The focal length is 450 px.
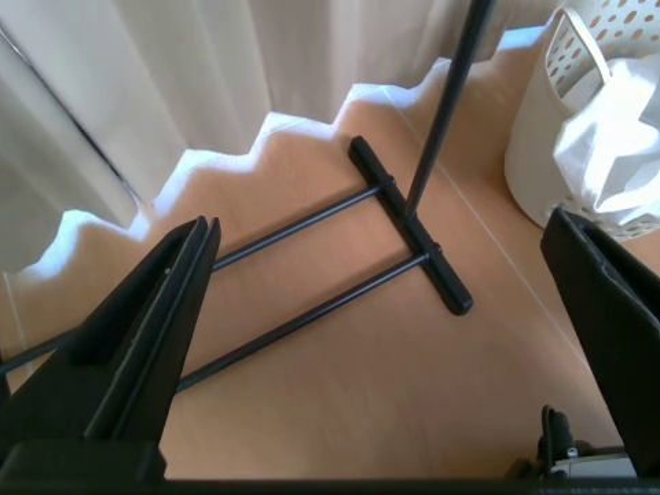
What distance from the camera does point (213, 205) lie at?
35.26 inches

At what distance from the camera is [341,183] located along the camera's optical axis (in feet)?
3.000

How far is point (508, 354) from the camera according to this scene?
77.3 centimetres

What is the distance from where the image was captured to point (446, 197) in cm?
90.0

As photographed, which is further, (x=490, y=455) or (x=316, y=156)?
(x=316, y=156)

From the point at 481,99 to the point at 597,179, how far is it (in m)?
0.517

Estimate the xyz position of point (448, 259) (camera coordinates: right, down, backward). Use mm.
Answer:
(223, 21, -846)

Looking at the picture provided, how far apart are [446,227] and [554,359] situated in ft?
0.994

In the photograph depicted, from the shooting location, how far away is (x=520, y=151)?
807 millimetres

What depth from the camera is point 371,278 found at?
0.813 metres

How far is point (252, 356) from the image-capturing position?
0.774m

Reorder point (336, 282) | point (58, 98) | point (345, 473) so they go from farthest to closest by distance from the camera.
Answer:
point (336, 282)
point (345, 473)
point (58, 98)

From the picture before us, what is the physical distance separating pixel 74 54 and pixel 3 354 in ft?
1.732

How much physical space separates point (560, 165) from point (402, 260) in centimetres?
33.3

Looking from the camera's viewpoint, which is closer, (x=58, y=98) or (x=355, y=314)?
(x=58, y=98)

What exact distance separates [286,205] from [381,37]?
371 mm

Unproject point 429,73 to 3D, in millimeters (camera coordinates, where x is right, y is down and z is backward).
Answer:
(230, -402, -1036)

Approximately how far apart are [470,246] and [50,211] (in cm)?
76.0

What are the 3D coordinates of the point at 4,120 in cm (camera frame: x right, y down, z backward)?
(-41.5, -16.3, -59.3)

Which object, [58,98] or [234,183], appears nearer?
[58,98]

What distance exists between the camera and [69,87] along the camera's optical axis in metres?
0.575

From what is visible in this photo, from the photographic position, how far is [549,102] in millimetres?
658

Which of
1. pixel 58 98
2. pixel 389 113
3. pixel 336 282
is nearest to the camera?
pixel 58 98
